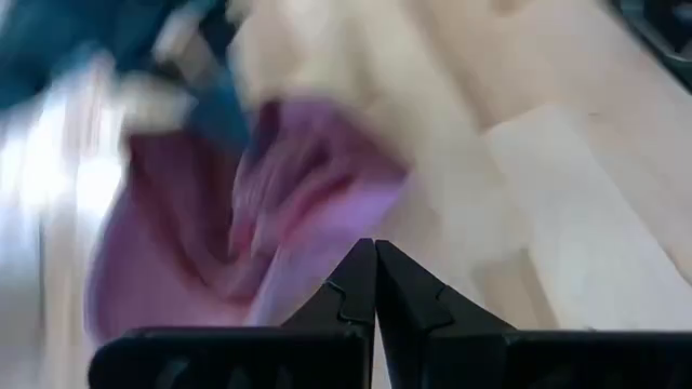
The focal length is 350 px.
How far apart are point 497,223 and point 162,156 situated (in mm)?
251

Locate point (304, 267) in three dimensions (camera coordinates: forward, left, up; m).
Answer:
(0.218, 0.028, -0.044)

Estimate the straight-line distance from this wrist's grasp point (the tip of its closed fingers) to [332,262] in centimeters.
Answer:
10.9

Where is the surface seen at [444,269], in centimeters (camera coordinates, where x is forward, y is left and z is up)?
(19.6, -5.4, -4.1)

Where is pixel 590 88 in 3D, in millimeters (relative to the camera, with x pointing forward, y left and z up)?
(199, -139, 63)

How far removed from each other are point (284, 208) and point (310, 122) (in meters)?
0.062

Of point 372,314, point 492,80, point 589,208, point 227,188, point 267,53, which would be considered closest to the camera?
point 372,314

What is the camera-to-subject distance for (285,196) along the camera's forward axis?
233 millimetres

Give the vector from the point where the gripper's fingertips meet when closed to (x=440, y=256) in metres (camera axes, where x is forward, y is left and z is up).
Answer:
(0.090, -0.042, -0.015)

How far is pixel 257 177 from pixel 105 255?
14.5cm

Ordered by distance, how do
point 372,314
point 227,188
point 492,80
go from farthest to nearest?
point 227,188, point 492,80, point 372,314

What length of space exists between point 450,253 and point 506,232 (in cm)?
3.2

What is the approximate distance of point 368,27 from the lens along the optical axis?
27.6cm

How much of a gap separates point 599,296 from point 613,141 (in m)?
0.083

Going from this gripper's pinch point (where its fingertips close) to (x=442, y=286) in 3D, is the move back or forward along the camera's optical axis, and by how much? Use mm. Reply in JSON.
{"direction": "back", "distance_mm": 36}

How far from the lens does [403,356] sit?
0.074 meters

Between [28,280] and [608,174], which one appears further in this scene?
[28,280]

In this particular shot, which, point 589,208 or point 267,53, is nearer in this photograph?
point 589,208

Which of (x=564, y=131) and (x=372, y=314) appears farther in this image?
(x=564, y=131)

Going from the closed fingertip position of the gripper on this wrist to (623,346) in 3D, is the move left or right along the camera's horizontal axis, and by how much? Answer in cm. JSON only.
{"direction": "right", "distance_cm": 1.8}

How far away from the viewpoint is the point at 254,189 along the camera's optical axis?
244mm

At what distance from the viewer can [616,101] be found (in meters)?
0.191

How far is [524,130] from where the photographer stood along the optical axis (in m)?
0.205

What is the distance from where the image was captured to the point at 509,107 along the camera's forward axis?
0.213 m

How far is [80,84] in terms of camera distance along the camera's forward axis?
0.406m

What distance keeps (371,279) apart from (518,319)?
135mm

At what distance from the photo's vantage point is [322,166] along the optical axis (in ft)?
0.755
